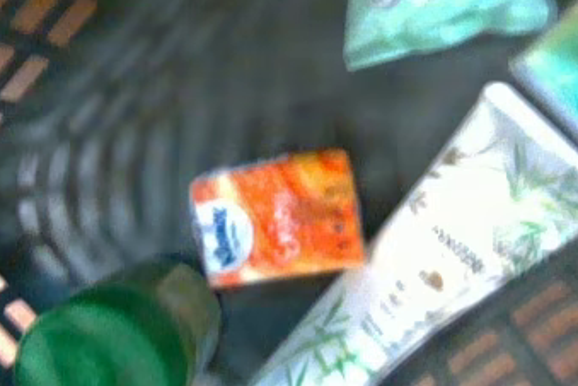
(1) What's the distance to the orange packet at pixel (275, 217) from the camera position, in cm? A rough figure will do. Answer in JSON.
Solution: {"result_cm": 25}
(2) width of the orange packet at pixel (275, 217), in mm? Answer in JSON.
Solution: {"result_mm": 54}
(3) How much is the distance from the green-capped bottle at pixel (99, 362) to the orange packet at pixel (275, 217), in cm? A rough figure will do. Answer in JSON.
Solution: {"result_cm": 10}
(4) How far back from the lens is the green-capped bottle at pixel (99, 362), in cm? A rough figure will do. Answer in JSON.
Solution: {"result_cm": 21}
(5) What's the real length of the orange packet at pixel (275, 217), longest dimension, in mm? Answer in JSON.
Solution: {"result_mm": 79}
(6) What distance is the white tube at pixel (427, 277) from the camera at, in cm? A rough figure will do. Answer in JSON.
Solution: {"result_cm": 24}
